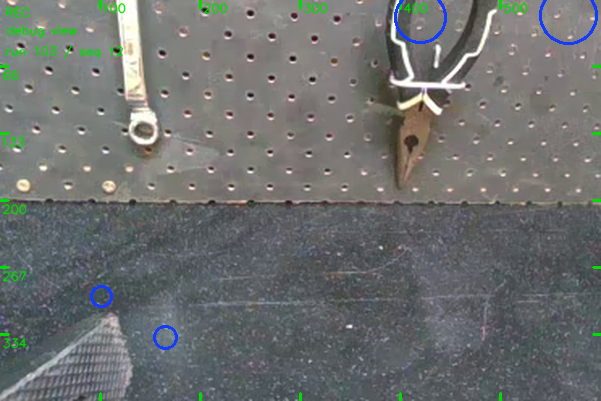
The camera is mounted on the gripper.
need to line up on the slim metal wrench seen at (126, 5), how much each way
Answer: left by 15.0 cm; up by 1.5 cm
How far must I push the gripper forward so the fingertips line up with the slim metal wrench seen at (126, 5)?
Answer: ~22.1 cm
